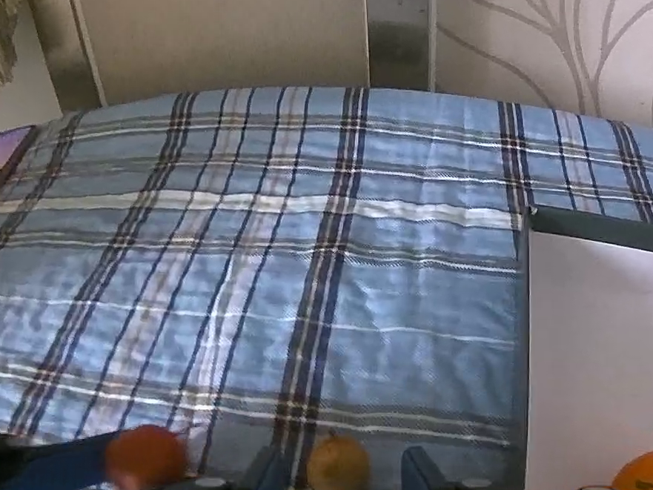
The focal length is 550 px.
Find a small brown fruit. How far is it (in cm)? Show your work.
Location: (339, 463)
Edges: (307, 462), (369, 474)
Size in the image = √((369 - 307)² + (474 - 462)²) = 63 px
Real size ≈ 2.2 cm
Distance from the camera = focal length × real size / size in the image = 550 × 2.2 / 63 = 19.2 cm
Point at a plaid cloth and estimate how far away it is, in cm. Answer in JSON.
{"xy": [240, 269], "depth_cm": 28.1}
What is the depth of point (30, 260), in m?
0.301
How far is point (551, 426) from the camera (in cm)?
20.2
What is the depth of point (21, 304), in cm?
27.5
